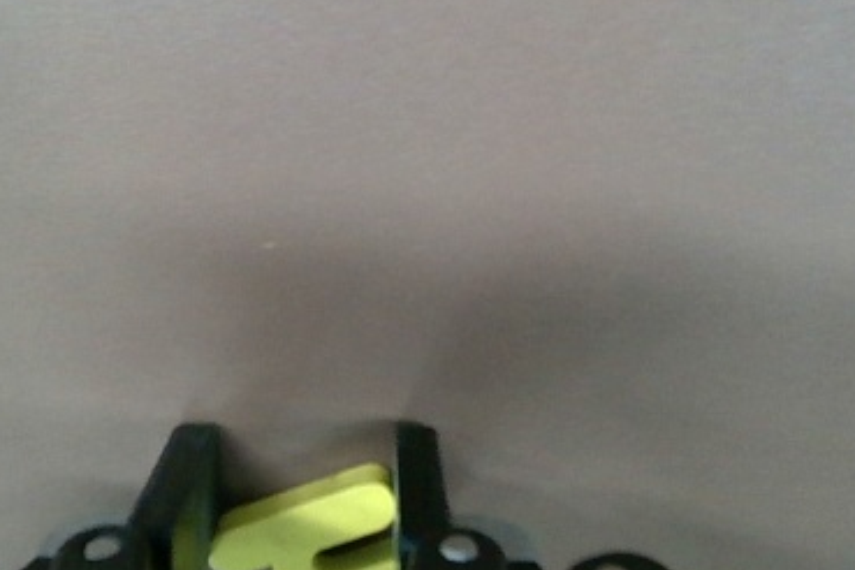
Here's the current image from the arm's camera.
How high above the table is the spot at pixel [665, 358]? 0 mm
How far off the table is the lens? 151 mm
